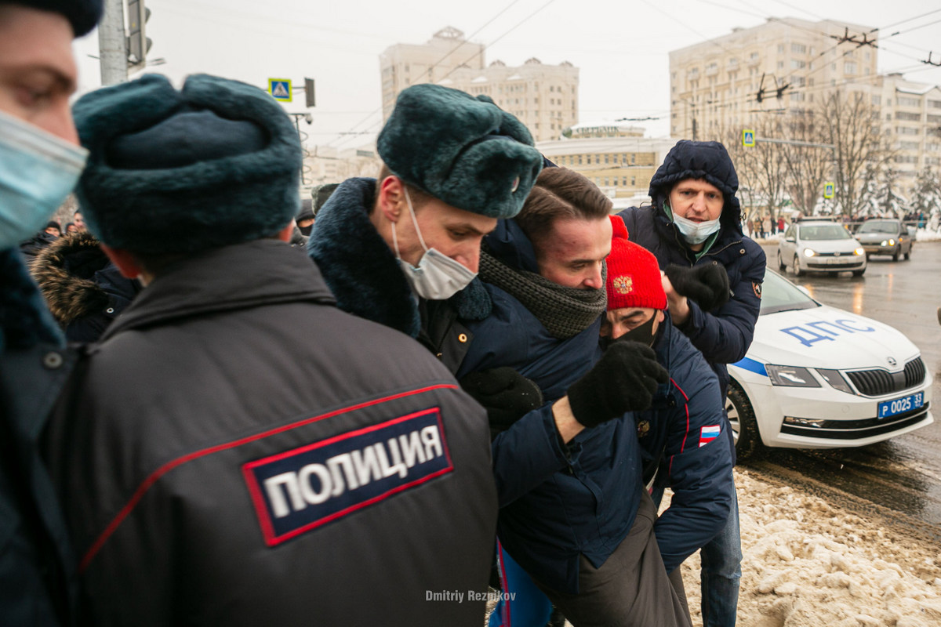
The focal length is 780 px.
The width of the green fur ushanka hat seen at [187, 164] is 25cm.
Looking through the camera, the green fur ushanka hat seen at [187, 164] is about 91cm away.
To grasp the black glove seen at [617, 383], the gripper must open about 10cm.
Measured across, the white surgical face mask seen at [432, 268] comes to 9cm.
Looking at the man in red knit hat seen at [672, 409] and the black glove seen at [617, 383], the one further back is the man in red knit hat.
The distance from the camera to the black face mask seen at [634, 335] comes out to 163cm.
